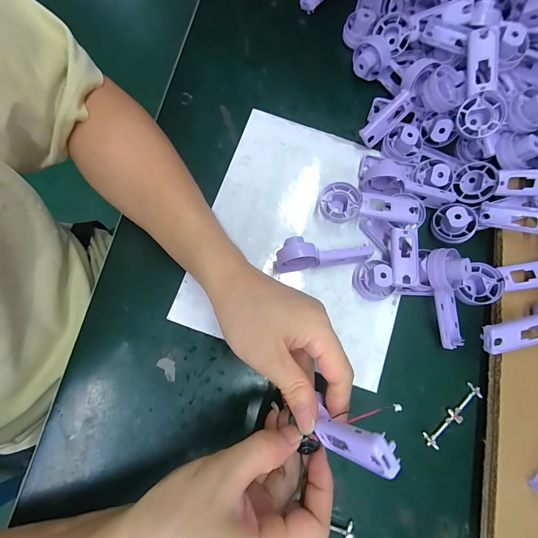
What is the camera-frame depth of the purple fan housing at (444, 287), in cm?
27.7
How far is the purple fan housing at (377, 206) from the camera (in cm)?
29.6
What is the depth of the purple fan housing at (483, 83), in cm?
28.6
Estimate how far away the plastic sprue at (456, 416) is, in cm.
27.6
